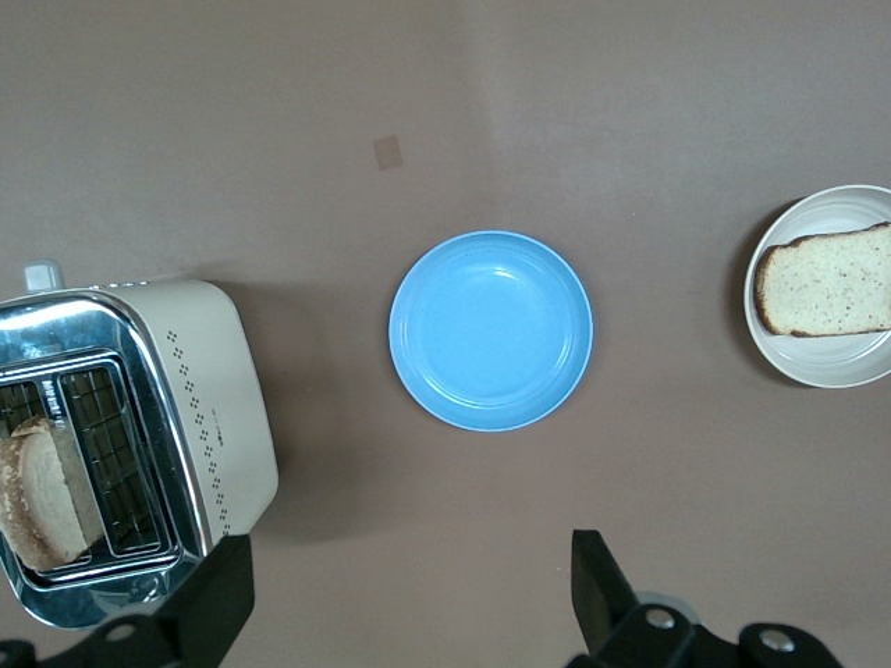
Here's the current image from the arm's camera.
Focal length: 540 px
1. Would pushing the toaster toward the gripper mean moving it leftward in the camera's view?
No
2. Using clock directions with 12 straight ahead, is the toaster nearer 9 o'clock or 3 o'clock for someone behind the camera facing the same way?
9 o'clock
